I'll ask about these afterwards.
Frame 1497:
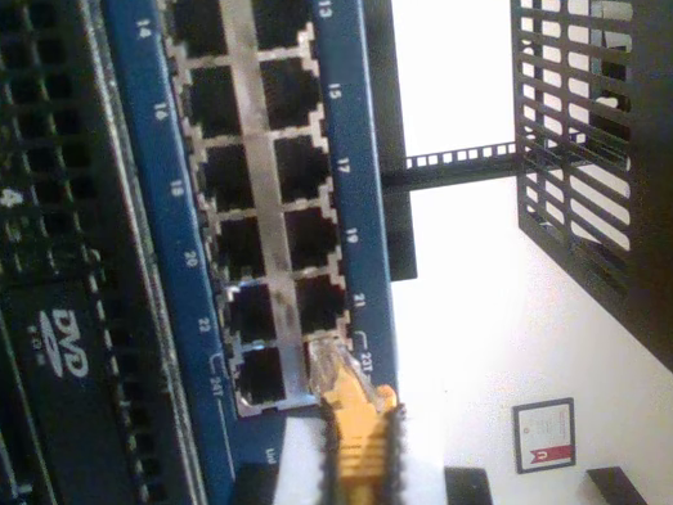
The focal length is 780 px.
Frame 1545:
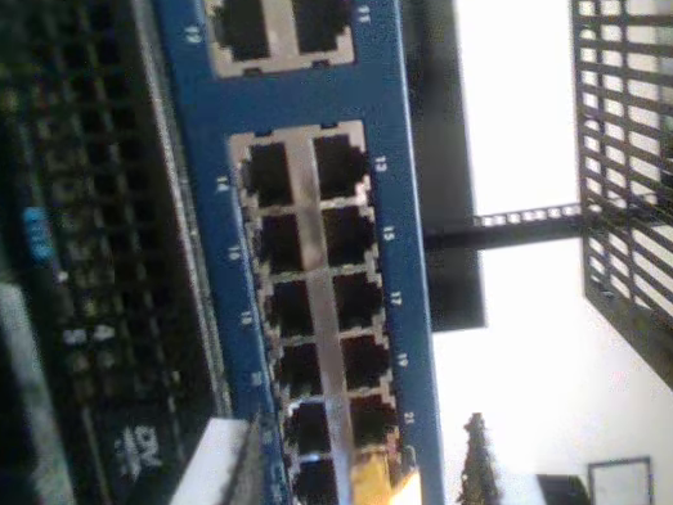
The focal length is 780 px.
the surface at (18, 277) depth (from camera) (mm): 144
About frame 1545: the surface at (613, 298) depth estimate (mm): 508
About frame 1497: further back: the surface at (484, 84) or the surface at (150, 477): surface at (484, 84)
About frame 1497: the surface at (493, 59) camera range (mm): 2015
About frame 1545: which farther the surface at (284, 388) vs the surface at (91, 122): surface at (284, 388)
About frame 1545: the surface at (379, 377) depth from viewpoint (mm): 164
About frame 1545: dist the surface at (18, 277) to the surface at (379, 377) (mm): 72
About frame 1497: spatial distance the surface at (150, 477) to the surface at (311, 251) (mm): 53
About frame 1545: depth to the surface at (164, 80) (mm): 142
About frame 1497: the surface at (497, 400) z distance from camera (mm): 2133
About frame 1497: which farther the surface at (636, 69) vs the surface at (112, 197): surface at (636, 69)
